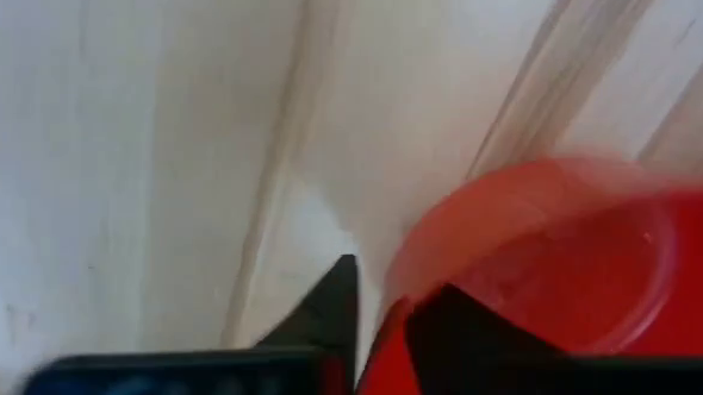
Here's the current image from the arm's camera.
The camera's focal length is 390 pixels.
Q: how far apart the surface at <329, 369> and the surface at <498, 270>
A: 8.1 cm
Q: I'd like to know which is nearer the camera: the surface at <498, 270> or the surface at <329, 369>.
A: the surface at <329, 369>
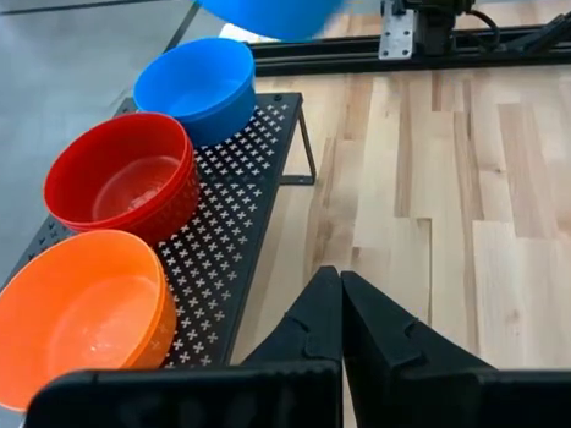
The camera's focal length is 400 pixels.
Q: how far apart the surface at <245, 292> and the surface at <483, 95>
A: 45.7 cm
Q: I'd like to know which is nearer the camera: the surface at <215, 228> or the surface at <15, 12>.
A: the surface at <215, 228>
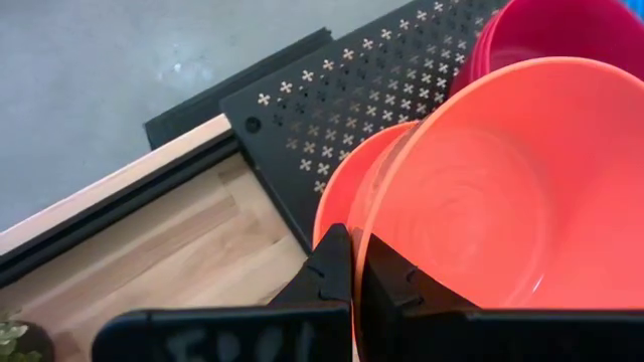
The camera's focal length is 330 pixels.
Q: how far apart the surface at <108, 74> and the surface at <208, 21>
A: 40.0 cm
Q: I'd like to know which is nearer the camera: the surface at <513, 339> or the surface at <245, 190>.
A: the surface at <513, 339>
